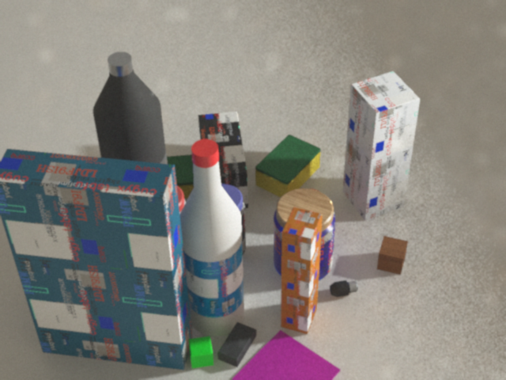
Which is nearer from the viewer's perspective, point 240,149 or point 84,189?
point 84,189

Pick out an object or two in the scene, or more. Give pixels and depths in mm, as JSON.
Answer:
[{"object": "cube", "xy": [201, 351], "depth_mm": 1129}]

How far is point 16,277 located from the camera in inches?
49.53

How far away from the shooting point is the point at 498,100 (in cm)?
152.1

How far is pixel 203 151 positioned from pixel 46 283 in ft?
0.835

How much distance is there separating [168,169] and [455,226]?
537 mm

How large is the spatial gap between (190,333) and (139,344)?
0.241 ft

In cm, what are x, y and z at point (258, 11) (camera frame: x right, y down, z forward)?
(1.2, -34.6, 172.7)

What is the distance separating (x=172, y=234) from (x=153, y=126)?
0.684ft

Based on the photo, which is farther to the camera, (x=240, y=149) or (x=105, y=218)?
(x=240, y=149)

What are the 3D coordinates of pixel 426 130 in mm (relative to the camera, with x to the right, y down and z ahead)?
(287, -99, 1470)

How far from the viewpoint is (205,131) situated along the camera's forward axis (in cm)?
136.0

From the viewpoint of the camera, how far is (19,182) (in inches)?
37.16

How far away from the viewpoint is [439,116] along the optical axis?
58.81 inches

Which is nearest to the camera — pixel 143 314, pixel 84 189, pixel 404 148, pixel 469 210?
pixel 84 189

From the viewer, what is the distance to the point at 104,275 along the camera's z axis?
40.53 inches

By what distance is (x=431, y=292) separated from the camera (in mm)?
1228

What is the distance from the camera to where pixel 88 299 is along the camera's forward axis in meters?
1.068
